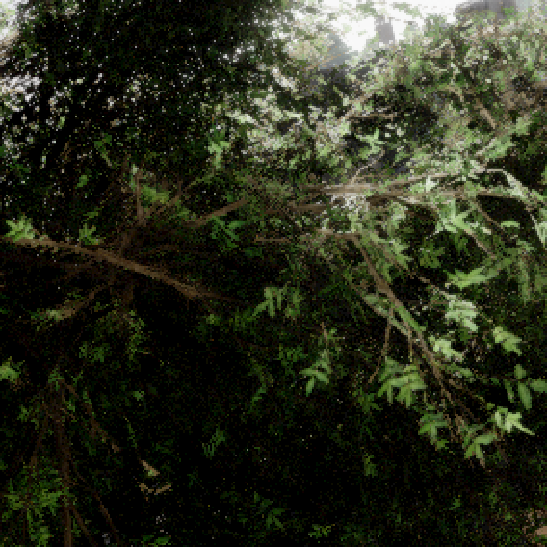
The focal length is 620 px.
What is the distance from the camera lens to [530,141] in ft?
10.2

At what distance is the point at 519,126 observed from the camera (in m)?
1.98

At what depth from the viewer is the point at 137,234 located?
1.74 meters

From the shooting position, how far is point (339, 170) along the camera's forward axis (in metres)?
4.90

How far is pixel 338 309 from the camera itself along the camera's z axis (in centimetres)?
183

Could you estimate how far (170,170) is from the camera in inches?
84.1

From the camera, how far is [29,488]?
108cm

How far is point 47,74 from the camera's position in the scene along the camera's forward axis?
3319 mm
